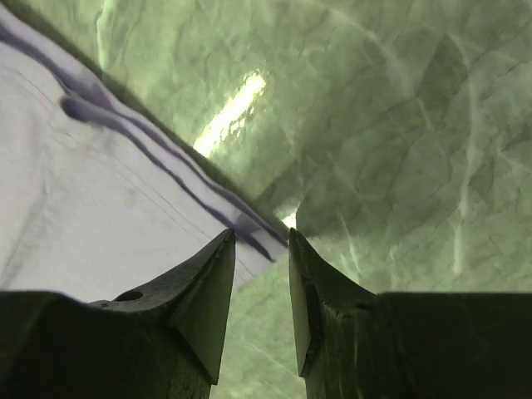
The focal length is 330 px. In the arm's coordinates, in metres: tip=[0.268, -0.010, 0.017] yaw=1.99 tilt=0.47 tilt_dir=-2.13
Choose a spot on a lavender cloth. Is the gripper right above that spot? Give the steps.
Lavender cloth: at (105, 204)
Where the gripper would land: (266, 228)
Error right in the image: about -0.090 m
Error up in the image: about 0.000 m
Image right, in the arm's axes = (cos(yaw), sin(yaw)) = (cos(1.99), sin(1.99)) = (-0.407, 0.913)
Image up, in the arm's axes = (-sin(yaw), cos(yaw)) = (-0.913, -0.407)
Move = error right * image right + error up * image up = -0.090 * (-0.407, 0.913) + 0.000 * (-0.913, -0.407) = (0.037, -0.082) m
Target = tip + move = (0.268, -0.010) + (0.037, -0.082) = (0.305, -0.092) m
Distance to move = sqrt(0.037^2 + (-0.082)^2) = 0.090 m
Lined up (within 0.02 m)? 0.090 >= 0.02, so no
